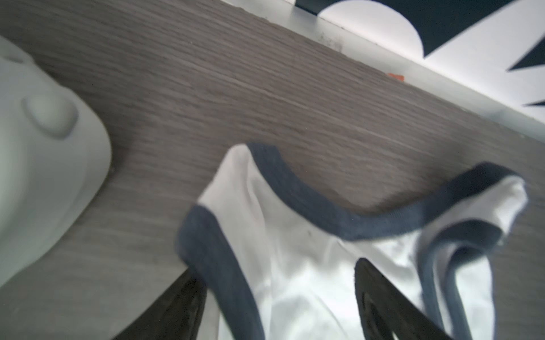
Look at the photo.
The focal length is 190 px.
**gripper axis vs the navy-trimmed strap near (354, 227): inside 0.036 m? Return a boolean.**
False

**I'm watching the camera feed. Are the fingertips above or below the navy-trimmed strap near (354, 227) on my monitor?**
Below.

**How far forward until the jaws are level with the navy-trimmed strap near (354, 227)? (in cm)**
Roughly 3.5 cm.

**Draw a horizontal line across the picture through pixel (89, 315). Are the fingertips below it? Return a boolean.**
False.

